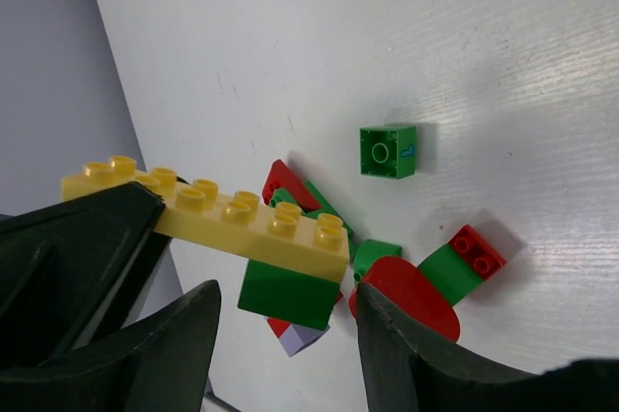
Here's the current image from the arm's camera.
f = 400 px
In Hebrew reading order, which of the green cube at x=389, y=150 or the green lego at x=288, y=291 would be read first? the green cube
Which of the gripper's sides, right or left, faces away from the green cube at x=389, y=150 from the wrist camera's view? left
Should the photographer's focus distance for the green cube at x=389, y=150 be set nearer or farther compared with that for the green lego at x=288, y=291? farther
